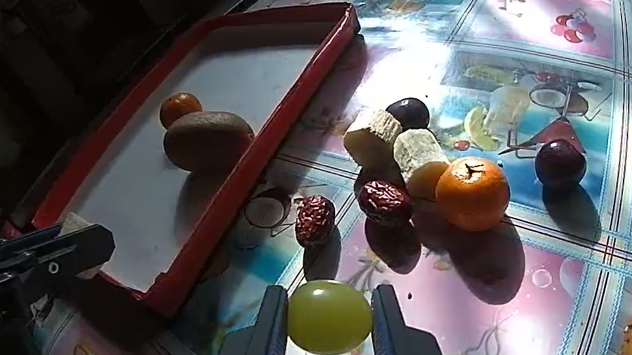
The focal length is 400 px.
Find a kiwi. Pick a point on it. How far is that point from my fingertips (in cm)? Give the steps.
Where the fingertips would meet: pixel (329, 309), depth ≈ 12.9 cm
Kiwi: pixel (206, 141), depth ≈ 24.6 cm
Ahead = object depth - fingertip depth = 24.6 - 12.9 = 11.7 cm
Right of the fingertips ≈ -7.8 cm
Down from the fingertips ≈ -7.3 cm
Total distance = √(ahead² + right² + down²) = √(11.7² + (-7.8)² + (-7.3)²) = 15.8 cm
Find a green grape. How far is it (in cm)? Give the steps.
Position in the image: (329, 316)
Edges: (329, 280), (329, 354)
Apparent size = 354 - 280 = 74 px
Physical size ≈ 2.2 cm
Distance = focal length × physical size / apparent size = 400 × 2.2 / 74 = 11.9 cm
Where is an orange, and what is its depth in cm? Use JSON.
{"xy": [474, 188], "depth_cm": 17.1}
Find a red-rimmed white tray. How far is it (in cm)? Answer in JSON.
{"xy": [260, 64], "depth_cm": 35.3}
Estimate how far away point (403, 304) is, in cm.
17.9
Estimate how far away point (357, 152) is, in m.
0.23
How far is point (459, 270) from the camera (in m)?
0.18
